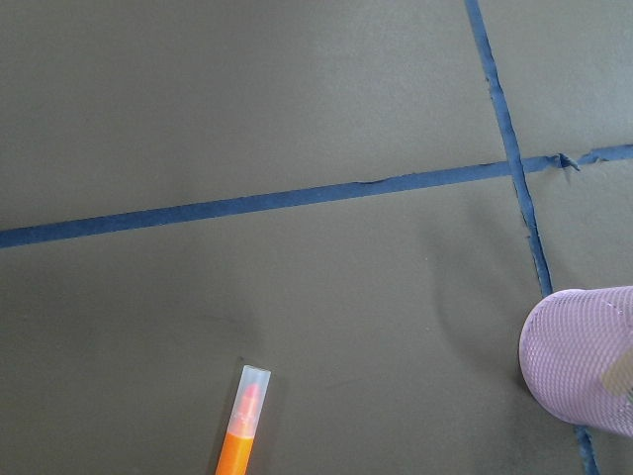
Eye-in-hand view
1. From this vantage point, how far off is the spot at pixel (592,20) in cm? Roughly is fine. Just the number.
34
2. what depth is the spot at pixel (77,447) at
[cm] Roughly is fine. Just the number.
24
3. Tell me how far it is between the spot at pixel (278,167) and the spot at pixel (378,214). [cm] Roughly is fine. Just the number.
7
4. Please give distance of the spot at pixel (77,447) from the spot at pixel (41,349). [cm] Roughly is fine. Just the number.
6
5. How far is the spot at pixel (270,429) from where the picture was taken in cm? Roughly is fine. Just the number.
26
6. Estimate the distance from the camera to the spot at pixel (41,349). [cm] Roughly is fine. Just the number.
25
